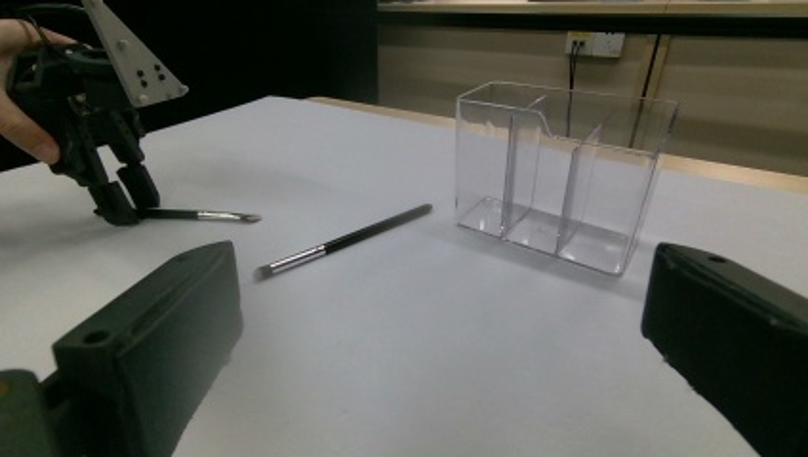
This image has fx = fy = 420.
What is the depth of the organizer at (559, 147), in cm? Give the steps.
True size ≈ 12.8 cm
Opposite edges: (456, 130), (650, 190)
Size in pixels = √((650 - 456)² + (190 - 130)²) = 203 px
Distance from the camera = focal length × true size / size in pixels = 420 × 12.8 / 203 = 26.5 cm
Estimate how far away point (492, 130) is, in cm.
27.5
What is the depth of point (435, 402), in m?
0.198
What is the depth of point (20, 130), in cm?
28.0
